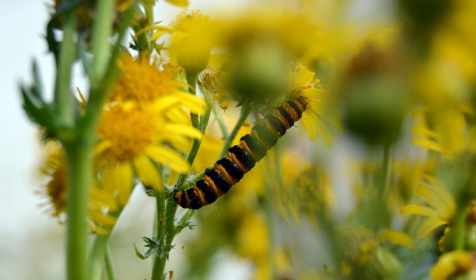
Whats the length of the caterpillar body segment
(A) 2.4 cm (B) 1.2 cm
(A) 2.4 cm
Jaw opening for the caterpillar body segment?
0.4 cm
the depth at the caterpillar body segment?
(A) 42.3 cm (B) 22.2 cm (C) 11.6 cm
(C) 11.6 cm
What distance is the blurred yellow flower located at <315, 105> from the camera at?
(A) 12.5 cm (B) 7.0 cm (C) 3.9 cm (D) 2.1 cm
(A) 12.5 cm
